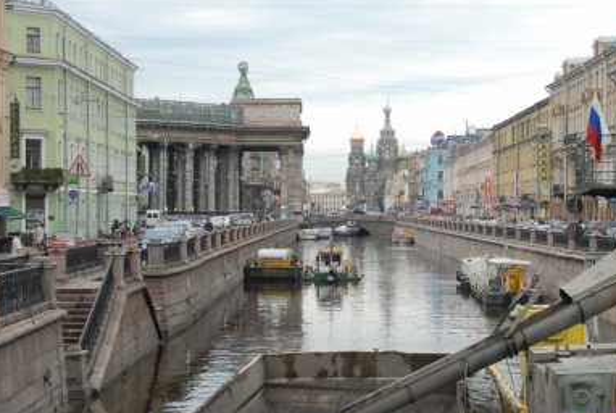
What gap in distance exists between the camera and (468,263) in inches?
2257

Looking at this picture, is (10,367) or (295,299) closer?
(10,367)

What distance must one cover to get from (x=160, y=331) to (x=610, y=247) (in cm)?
1826

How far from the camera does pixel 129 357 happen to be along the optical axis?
96.0 feet

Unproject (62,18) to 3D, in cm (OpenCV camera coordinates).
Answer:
(-1382, -1057, 5857)

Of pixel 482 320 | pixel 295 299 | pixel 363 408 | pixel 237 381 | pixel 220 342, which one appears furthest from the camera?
pixel 295 299

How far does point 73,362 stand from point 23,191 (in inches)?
1251

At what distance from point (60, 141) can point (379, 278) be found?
23622mm

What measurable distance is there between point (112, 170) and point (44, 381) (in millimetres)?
52737

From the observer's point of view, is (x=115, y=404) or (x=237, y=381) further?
(x=115, y=404)

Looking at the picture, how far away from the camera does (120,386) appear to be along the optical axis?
26.5m

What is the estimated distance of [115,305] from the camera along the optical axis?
28051mm

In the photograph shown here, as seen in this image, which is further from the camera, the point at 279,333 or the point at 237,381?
the point at 279,333

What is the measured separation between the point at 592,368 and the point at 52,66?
4711cm

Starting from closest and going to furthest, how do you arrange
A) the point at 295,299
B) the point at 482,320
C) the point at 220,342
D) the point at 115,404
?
the point at 115,404 → the point at 220,342 → the point at 482,320 → the point at 295,299

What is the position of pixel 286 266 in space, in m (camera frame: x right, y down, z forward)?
(-1.34, 3.75, 63.93)

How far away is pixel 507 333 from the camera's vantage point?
1487cm

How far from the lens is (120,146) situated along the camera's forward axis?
76.0 metres

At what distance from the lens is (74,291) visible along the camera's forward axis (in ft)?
90.6

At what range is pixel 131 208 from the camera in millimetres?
80500

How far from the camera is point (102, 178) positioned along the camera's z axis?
220 ft

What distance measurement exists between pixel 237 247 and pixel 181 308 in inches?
876

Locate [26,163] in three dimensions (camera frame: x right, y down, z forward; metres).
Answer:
(-15.22, -2.31, 56.43)
